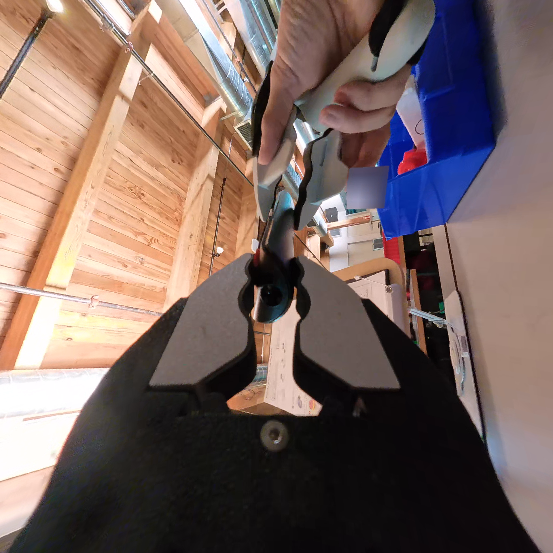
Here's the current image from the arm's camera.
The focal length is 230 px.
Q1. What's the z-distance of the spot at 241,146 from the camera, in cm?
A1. 487.7 centimetres

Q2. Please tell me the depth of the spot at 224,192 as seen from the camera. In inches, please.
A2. 167.2 inches

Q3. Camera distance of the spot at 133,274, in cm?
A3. 265.9 centimetres

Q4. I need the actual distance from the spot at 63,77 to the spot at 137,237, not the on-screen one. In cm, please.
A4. 159.3 centimetres

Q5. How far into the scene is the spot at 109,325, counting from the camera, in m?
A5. 2.388 metres

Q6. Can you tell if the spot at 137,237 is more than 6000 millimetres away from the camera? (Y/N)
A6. N

